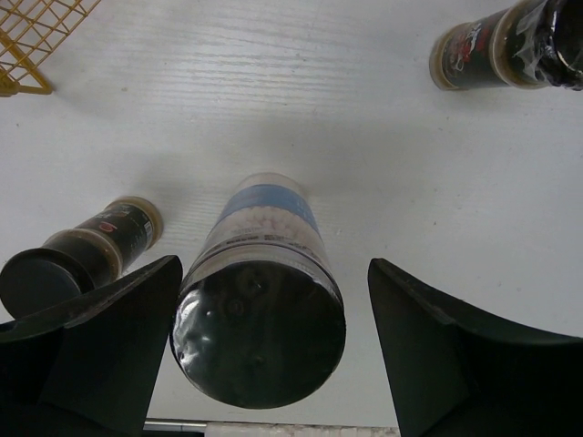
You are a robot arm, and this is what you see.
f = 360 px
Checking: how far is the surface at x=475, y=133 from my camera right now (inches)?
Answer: 9.5 inches
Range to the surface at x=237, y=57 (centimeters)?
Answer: 22.2 centimeters
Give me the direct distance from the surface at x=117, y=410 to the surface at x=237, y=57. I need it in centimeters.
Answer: 20.1 centimeters
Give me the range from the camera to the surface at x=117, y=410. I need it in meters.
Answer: 0.095 meters
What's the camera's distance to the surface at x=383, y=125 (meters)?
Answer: 0.237 meters
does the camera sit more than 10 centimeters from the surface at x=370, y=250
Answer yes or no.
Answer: Yes
